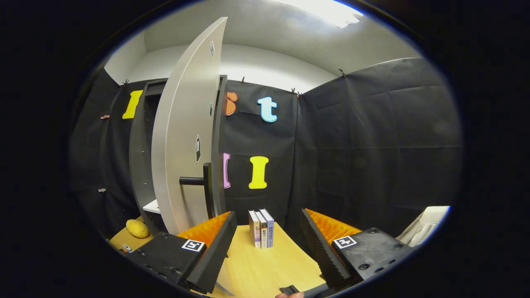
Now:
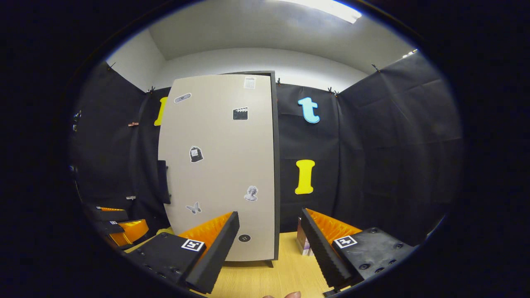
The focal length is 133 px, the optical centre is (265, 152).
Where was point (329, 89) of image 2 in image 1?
[293, 90]
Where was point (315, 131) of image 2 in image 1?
[271, 130]
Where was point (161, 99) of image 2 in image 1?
[132, 92]
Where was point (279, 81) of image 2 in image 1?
[243, 80]
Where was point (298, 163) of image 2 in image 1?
[252, 159]
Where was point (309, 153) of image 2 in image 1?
[263, 150]
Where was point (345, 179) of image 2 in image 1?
[298, 177]
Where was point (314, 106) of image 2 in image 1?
[274, 105]
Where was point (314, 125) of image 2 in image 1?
[271, 124]
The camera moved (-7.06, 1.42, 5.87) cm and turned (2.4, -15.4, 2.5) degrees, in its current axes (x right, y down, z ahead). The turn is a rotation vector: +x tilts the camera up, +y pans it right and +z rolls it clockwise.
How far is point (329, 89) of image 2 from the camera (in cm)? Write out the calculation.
Same point in image 1: (293, 90)
Lens distortion: too large to triangulate
Depth ≈ 114.1 cm
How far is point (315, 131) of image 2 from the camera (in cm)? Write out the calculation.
Same point in image 1: (271, 130)
Lens distortion: small
With the camera's turn undone = (271, 130) rotated by (-2.4, 15.4, -2.5) degrees = (307, 134)
Shift in x = 307 - 315 = -8 px, too small to triangulate
Depth ≈ 105.7 cm
